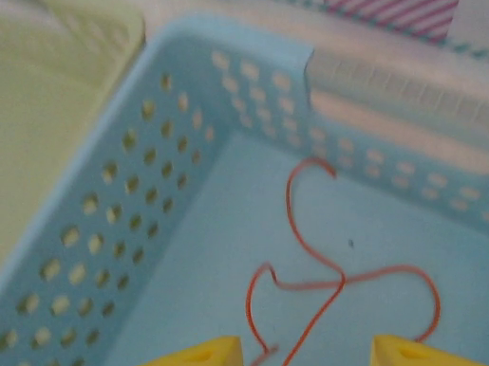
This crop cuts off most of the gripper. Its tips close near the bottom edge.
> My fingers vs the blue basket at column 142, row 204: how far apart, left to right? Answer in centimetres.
7.6 left
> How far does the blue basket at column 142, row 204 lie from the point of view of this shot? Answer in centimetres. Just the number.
17.5
